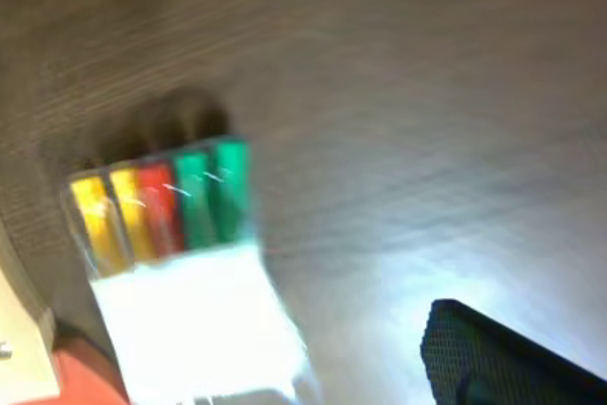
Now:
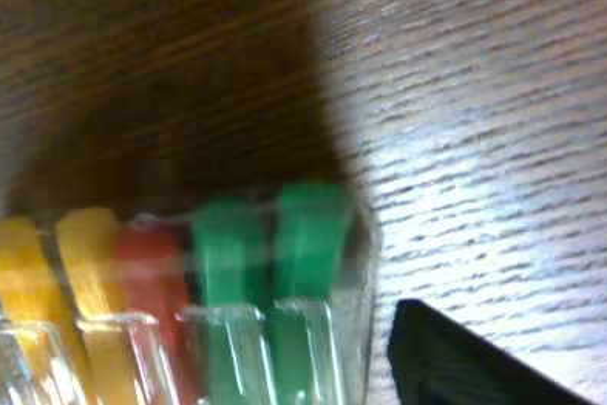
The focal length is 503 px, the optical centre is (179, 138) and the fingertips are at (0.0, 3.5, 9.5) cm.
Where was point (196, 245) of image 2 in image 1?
[177, 169]
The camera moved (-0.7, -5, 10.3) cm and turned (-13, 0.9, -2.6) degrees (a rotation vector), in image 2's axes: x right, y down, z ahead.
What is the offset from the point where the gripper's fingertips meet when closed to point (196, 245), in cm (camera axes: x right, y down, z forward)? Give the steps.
Same point in image 1: (177, 169)
Lens distortion: small
Corrected for the turn = (177, 169) rotated by (13, -0.9, 2.6) degrees = (170, 54)
Shift in y = 54 - 245 = -191 px
Pixels from centre = 54 - 138 = -84 px
Depth = (focal length * move down - pixels from centre * move ahead) / shift = (503 * (-5) - (-84) * 10.3) / (-191) = (-2515 - (-865.2)) / (-191) = -1649.8 / (-191) = 8.6 cm
Right of the camera = (x - centre x) * depth / focal length = (196 - 179) * 8.6 / 503 = 0.3 cm
Down from the camera = (y - centre y) * depth / focal length = (245 - 138) * 8.6 / 503 = 1.8 cm
Offset = (right, down, depth) - fingertips = (0.3, 1.8, 8.6) - (0.0, 3.5, 9.5) = (0.3, -1.7, -0.9) cm
Would the fingertips close on that exact spot? no
